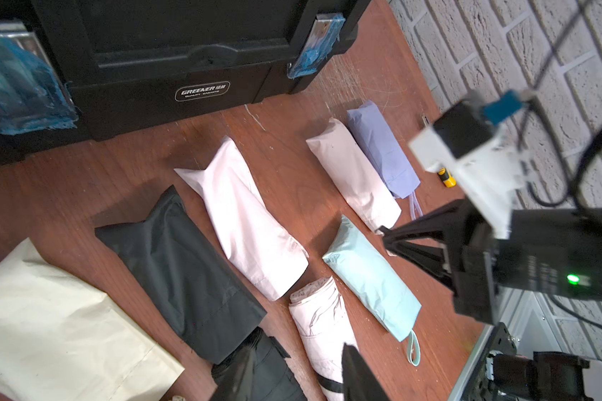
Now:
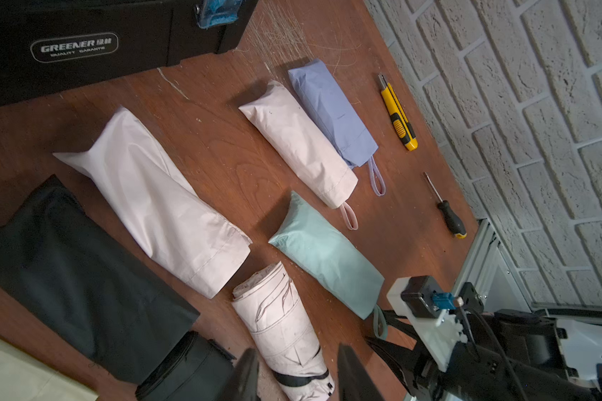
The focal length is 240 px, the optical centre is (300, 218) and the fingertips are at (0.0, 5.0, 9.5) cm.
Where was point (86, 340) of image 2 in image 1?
[179, 321]
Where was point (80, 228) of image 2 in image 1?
[186, 229]
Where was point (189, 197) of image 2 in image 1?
[265, 212]
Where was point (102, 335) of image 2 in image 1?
[192, 318]
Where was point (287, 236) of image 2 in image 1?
[339, 254]
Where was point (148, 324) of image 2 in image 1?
[229, 314]
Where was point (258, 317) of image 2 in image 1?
[313, 323]
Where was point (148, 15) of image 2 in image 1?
[256, 70]
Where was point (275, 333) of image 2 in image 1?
[325, 339]
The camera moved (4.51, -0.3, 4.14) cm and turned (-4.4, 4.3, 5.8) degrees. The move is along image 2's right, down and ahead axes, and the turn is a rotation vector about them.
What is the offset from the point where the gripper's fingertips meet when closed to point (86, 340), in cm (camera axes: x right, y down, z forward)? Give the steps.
Same point in image 1: (179, 321)
Lens distortion: small
With the camera's turn undone = (179, 321) rotated by (4.4, -4.3, -5.8) degrees = (170, 316)
Parallax in x = 170 - 86 = 84 px
Pixels from centre = 170 - 300 = -130 px
Depth = (focal length * move right - pixels from centre * move ahead) / parallax = (240 * 4.51 - (-130) * 4.14) / 84 = (1082.4 - (-538.2)) / 84 = 1620.6 / 84 = 19.3 cm
Right of the camera ~ -17.3 cm
Down from the camera ~ 9.2 cm
Offset = (right, down, depth) - fingertips = (-17.3, 9.2, 19.3) - (0.0, 5.0, 9.5) = (-17.3, 4.2, 9.8) cm
Would the fingertips close on that exact spot? no
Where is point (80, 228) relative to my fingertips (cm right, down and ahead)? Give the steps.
Same point in image 1: (186, 229)
Lens distortion: small
With the camera's turn undone = (186, 229) rotated by (4.4, -4.3, -5.8) degrees = (164, 223)
Parallax in x = 164 - 80 = 84 px
Pixels from centre = 164 - 300 = -136 px
Depth = (focal length * move right - pixels from centre * move ahead) / parallax = (240 * 4.51 - (-136) * 4.14) / 84 = (1082.4 - (-563.04)) / 84 = 1645.44 / 84 = 19.6 cm
Right of the camera = (x - centre x) * depth / focal length = (80 - 300) * 19.6 / 240 = -18.0 cm
Down from the camera = (y - centre y) * depth / focal length = (228 - 218) * 19.6 / 240 = 0.8 cm
Offset = (right, down, depth) - fingertips = (-18.0, 0.8, 19.6) - (0.0, 5.0, 9.5) = (-18.0, -4.2, 10.1) cm
Would the fingertips close on that exact spot? no
